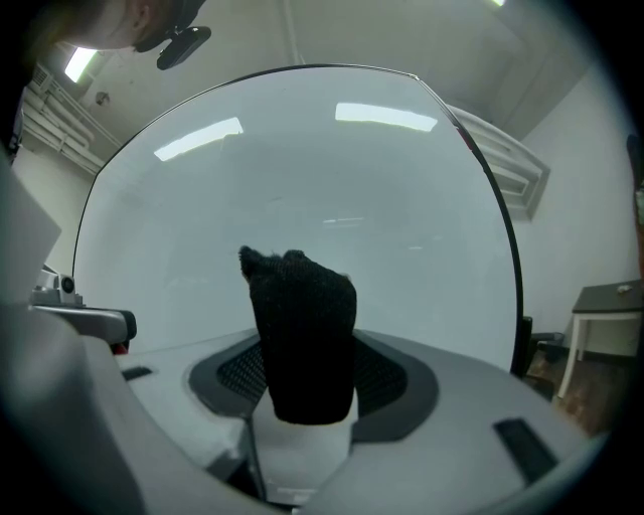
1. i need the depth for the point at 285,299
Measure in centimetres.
approx. 9cm
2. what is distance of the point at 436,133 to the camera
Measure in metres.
approx. 0.20m
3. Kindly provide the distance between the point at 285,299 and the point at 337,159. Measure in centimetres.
approx. 18cm
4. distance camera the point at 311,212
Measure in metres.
approx. 0.17m
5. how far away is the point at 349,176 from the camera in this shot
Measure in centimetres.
approx. 17cm
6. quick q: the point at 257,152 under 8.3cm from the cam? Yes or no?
no
